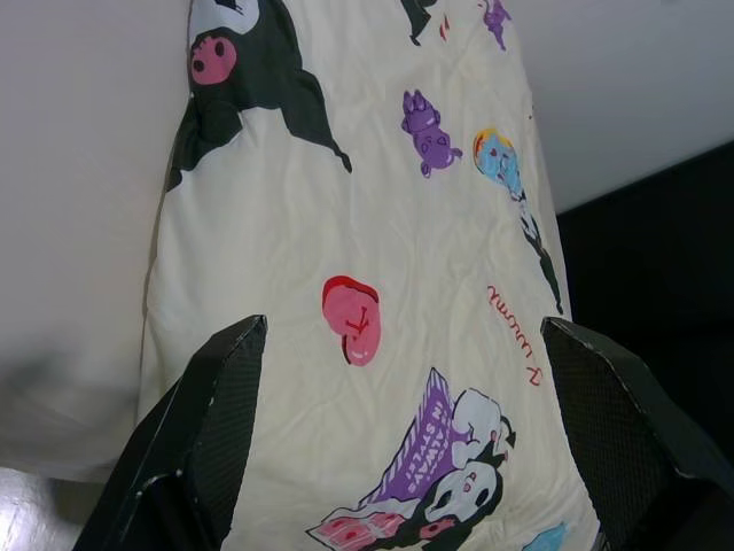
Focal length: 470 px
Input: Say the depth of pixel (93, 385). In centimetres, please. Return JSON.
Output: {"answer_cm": 26.3}
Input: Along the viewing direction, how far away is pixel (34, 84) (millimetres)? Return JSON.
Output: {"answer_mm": 278}
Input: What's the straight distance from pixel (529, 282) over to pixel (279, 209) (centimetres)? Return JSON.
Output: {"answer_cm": 43.5}
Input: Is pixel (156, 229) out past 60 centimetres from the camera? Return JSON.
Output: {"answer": false}
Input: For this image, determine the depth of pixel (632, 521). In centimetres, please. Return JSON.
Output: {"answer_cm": 7.4}
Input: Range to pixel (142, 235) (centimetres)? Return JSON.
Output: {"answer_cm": 28.9}
